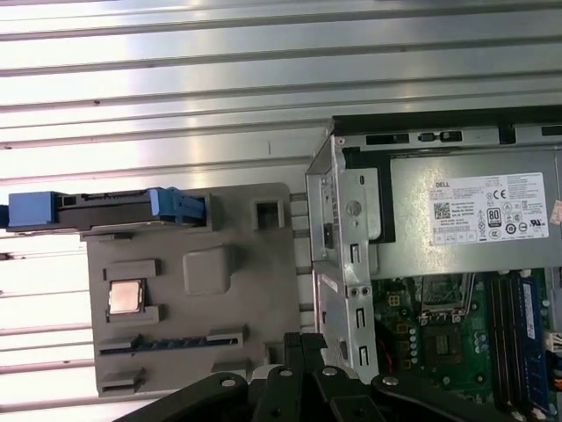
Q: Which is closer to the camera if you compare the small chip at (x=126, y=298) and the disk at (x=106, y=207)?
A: the disk
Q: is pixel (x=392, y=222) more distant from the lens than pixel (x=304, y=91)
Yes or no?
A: no
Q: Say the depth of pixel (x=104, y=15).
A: about 38.4 centimeters
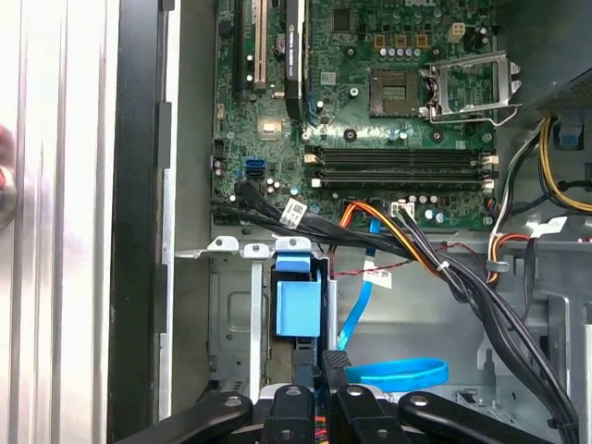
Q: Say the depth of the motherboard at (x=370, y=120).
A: about 32.0 centimeters
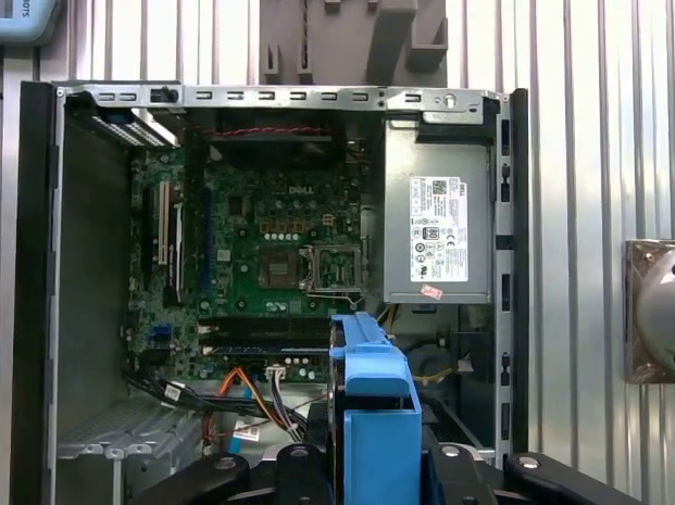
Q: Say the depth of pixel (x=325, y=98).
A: about 30.6 centimeters
